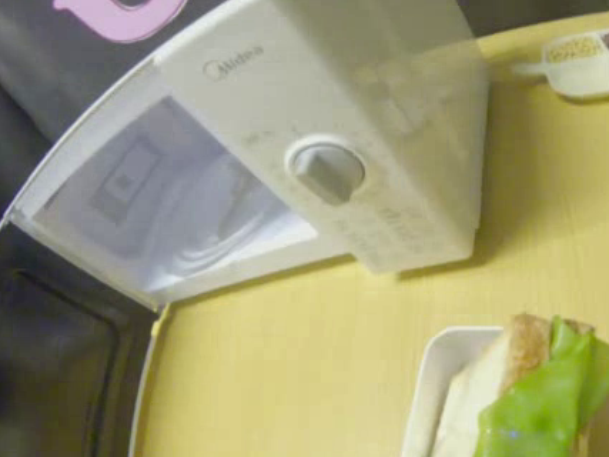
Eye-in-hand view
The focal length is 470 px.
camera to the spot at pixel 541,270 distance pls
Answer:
26.6 centimetres from the camera.
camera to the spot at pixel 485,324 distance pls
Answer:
26.9 centimetres from the camera.
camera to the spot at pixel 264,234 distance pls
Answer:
42.2 centimetres from the camera.
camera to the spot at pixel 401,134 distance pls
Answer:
24.2 centimetres from the camera.
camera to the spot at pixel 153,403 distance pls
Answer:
49.1 centimetres from the camera.
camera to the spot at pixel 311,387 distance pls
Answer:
33.5 centimetres from the camera.
